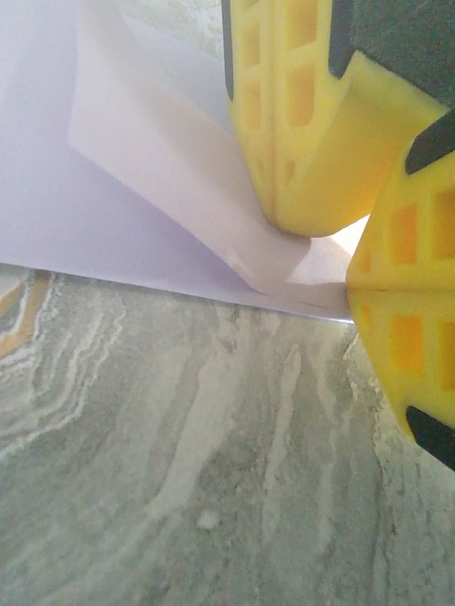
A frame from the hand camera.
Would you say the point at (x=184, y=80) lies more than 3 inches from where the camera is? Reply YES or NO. YES
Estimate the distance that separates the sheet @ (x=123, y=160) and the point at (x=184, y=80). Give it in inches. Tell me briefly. Estimated: 1.8 inches.
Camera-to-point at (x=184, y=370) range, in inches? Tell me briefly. About 2.4 inches.
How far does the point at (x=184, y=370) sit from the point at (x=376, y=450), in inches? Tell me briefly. I'd say 1.6 inches.
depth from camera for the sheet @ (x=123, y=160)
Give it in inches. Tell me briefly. Close to 3.1 inches.
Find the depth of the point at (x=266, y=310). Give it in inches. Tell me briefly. 3.0 inches from the camera.
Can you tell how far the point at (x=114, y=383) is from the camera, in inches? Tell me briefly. That's 2.2 inches.
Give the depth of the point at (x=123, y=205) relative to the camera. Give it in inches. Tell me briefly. Somewhere near 2.9 inches.
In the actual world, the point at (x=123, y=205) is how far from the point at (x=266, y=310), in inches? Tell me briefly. It's about 1.4 inches.
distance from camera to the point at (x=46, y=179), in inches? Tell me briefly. About 2.7 inches from the camera.
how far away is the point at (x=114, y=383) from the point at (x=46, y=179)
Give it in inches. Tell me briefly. roughly 1.6 inches
